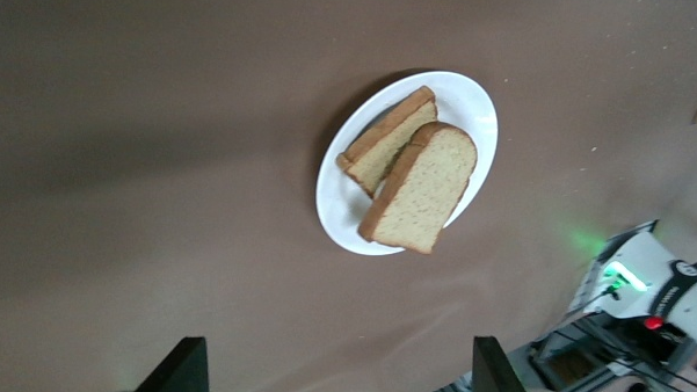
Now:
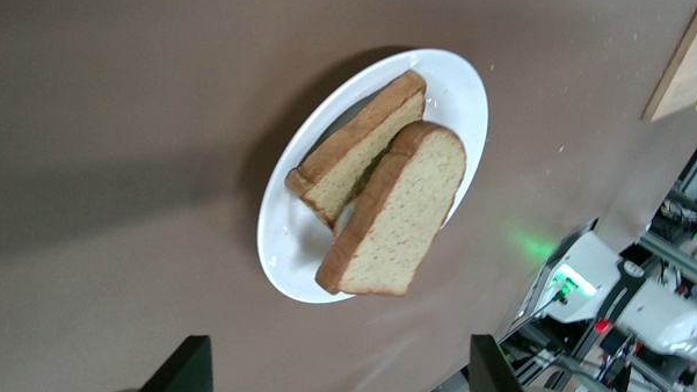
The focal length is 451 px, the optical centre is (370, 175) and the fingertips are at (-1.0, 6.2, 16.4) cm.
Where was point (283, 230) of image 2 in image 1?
[336, 196]
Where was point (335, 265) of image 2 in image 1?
[370, 221]
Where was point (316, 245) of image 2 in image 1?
[361, 211]
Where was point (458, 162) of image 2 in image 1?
[469, 153]
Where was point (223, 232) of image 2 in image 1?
[292, 192]
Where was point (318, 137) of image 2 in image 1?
[358, 132]
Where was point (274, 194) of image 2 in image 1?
[327, 169]
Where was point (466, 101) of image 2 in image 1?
[476, 108]
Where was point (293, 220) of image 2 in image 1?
[344, 191]
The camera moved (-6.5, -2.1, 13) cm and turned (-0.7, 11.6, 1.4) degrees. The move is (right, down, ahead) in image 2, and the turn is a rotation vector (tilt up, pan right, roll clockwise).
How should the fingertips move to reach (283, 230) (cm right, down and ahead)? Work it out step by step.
Same point in image 1: (336, 196)
Lens distortion: small
Without the rotation = (336, 196) rotated by (0.7, -11.6, -1.4) degrees = (242, 193)
Shift in x = 242 - 283 = -41 px
Pixels from centre = 242 - 370 = -128 px
Depth = (focal length × move right - pixels from centre × move ahead) / shift = (451 × (-6.5) - (-128) × 13) / (-41) = (-2931.5 - (-1664)) / (-41) = -1267.5 / (-41) = 30.9 cm
Right of the camera = (x - centre x) × depth / focal length = (283 - 370) × 30.9 / 451 = -6.0 cm
Down from the camera = (y - centre y) × depth / focal length = (230 - 175) × 30.9 / 451 = 3.8 cm
From the fingertips = (right, down, depth) - fingertips = (-6.0, 3.8, 30.9) - (-1.0, 6.2, 16.4) = (-5.0, -2.4, 14.5) cm
Between the fingers? no
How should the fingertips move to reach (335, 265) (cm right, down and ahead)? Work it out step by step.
Same point in image 1: (370, 221)
Lens distortion: small
Without the rotation = (370, 221) rotated by (0.7, -11.6, -1.4) degrees = (279, 217)
Shift in x = 279 - 335 = -56 px
Pixels from centre = 279 - 370 = -91 px
Depth = (focal length × move right - pixels from centre × move ahead) / shift = (451 × (-6.5) - (-91) × 13) / (-56) = (-2931.5 - (-1183)) / (-56) = -1748.5 / (-56) = 31.2 cm
Right of the camera = (x - centre x) × depth / focal length = (335 - 370) × 31.2 / 451 = -2.4 cm
Down from the camera = (y - centre y) × depth / focal length = (265 - 175) × 31.2 / 451 = 6.2 cm
From the fingertips = (right, down, depth) - fingertips = (-2.4, 6.2, 31.2) - (-1.0, 6.2, 16.4) = (-1.4, 0.0, 14.8) cm
Between the fingers? no
